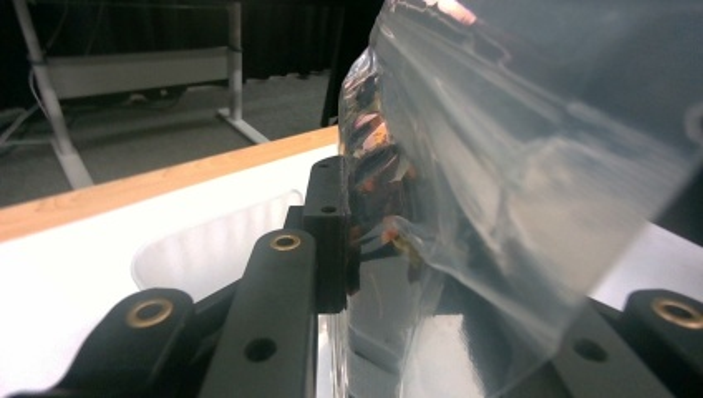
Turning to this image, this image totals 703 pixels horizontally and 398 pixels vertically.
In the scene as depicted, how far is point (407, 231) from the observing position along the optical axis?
0.268 feet

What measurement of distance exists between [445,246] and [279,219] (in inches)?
7.62

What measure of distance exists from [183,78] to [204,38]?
419 millimetres

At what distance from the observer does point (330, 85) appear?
1.576 meters

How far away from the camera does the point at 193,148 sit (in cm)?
166.6

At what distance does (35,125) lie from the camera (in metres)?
1.600

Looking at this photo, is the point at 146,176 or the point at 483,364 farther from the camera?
the point at 146,176

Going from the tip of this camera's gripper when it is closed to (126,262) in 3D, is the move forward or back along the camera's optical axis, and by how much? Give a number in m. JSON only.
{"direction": "forward", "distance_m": 0.183}

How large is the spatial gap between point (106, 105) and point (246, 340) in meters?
2.213

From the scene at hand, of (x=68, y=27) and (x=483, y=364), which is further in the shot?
(x=68, y=27)

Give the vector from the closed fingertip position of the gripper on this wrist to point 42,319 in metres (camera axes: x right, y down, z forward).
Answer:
(-0.224, 0.077, 0.135)

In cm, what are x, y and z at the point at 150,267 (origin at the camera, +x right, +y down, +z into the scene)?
(-11.0, 3.8, 19.7)

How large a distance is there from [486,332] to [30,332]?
0.302m

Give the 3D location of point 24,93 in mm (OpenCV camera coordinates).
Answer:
(-1455, -468, 1592)

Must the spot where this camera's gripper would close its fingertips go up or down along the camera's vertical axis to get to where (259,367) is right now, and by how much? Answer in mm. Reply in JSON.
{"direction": "down", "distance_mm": 17}

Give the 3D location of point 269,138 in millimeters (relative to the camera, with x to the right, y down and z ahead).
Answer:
(-408, -304, 1824)

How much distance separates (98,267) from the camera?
287 mm

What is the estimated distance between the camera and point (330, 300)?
0.293 feet

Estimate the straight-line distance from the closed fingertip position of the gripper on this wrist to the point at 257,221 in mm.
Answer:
151

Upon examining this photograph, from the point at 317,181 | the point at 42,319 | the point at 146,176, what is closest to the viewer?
the point at 317,181

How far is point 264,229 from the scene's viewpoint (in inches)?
9.83

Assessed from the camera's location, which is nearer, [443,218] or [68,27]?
[443,218]

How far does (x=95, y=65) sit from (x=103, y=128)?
0.395 meters

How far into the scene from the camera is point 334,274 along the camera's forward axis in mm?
88

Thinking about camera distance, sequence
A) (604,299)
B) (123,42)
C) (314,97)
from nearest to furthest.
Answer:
1. (604,299)
2. (123,42)
3. (314,97)

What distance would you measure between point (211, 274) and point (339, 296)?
169mm

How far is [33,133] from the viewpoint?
1.546 m
